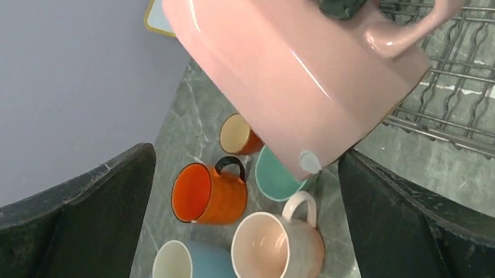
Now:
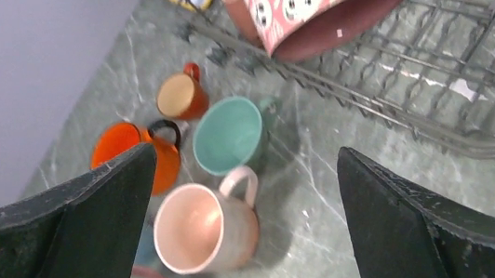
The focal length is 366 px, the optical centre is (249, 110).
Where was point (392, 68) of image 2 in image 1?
[427, 83]
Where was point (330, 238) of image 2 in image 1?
hidden
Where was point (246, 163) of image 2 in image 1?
[302, 187]
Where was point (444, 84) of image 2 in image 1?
[480, 92]
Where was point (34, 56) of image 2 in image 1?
[114, 114]
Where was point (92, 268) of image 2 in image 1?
on the gripper
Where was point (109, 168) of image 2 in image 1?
on the gripper
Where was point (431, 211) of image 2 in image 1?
on the gripper
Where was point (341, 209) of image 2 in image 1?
hidden
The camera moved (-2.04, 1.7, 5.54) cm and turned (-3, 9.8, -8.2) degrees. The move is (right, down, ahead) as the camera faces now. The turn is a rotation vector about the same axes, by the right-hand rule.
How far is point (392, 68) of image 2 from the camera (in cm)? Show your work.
Match in image 1: (427, 83)
Lens distortion: small
Corrected for the turn = (427, 83) rotated by (3, -9.8, 8.2) degrees = (359, 86)
Disparity in x = 359 - 392 = -33 px
Pixels from centre = 359 - 249 = 110 px
Depth = (focal length * move right - pixels from centre * move ahead) / disparity = (366 * (-2.04) - 110 * 5.54) / (-33) = (-746.64 - 609.4) / (-33) = -1356.04 / (-33) = 41.1 cm
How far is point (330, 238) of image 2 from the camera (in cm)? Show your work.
Match in image 1: hidden, so can't triangulate
Depth ≈ 38.6 cm
